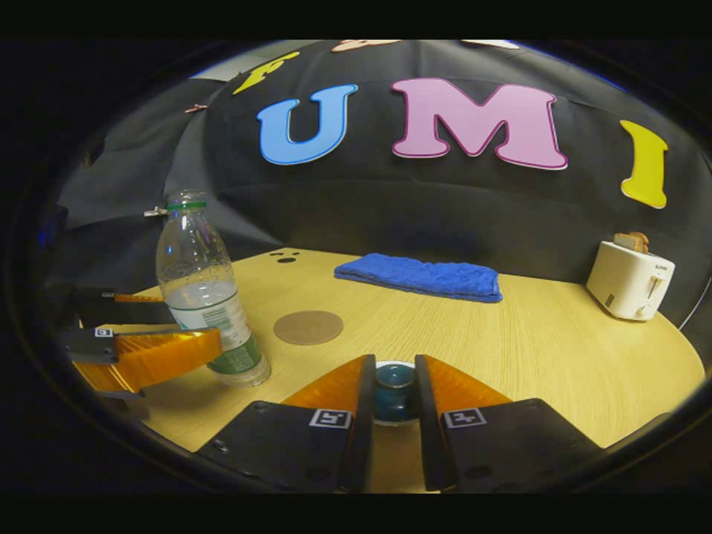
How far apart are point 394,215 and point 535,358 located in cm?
45.6

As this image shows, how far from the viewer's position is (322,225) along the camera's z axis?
634mm

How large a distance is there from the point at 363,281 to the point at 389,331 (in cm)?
18.2

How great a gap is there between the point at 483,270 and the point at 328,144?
0.519 meters

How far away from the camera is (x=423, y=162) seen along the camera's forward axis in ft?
1.410

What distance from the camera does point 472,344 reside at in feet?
0.784

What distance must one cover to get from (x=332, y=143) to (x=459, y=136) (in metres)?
0.306

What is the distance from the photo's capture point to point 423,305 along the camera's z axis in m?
0.354

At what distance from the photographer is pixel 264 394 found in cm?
16.7

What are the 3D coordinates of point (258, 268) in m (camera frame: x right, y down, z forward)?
(-0.263, 0.000, 0.557)

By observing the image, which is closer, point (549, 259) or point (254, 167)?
point (549, 259)

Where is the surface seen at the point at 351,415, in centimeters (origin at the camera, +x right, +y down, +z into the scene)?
(-0.4, 6.2, 6.5)

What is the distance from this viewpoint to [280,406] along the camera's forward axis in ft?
0.224

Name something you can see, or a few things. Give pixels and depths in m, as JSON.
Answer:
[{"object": "teacup lid", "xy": [393, 380], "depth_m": 0.112}, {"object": "tabletop", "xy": [548, 348], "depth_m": 0.195}, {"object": "coaster", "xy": [307, 327], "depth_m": 0.292}]

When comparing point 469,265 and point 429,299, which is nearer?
point 429,299

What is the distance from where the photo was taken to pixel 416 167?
0.442m

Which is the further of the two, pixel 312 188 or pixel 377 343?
pixel 312 188

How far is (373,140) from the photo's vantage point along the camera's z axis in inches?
17.48
